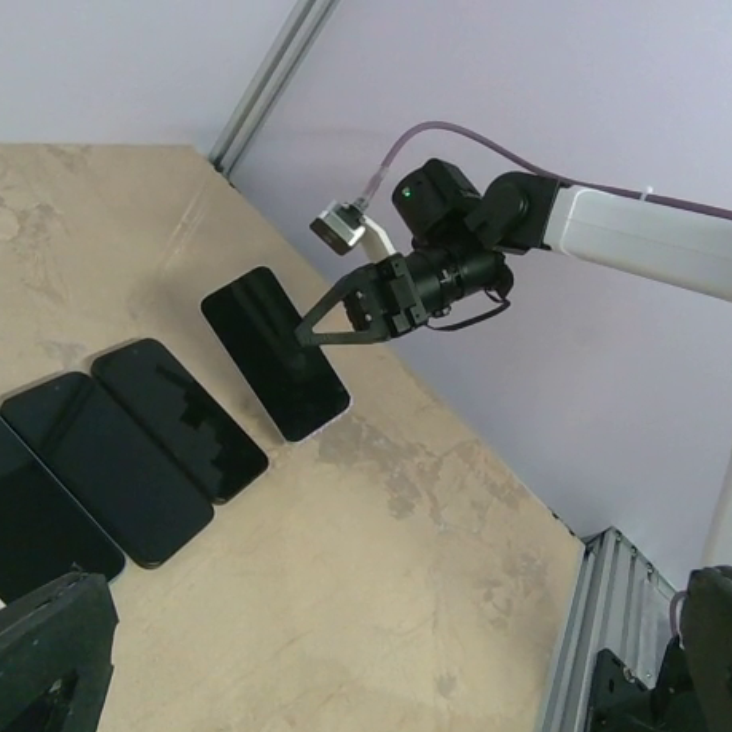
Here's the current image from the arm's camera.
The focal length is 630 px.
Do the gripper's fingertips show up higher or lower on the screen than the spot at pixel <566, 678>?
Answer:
higher
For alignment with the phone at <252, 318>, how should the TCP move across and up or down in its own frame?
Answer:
left: 117 millimetres, down: 101 millimetres
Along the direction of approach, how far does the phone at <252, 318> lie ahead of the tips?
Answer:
418 millimetres
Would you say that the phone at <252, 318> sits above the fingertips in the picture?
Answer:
yes
